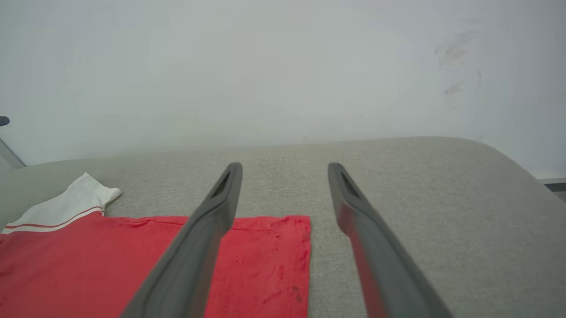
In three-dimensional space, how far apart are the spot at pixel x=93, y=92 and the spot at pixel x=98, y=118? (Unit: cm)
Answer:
8.3 centimetres
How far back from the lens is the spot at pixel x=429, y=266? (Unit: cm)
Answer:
19.5 centimetres
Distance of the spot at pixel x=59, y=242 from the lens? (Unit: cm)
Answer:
26.4 centimetres
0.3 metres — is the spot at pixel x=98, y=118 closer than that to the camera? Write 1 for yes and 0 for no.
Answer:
0
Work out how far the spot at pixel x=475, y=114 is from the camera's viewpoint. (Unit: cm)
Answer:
52.0 centimetres
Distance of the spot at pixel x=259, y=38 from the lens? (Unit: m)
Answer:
0.463 metres
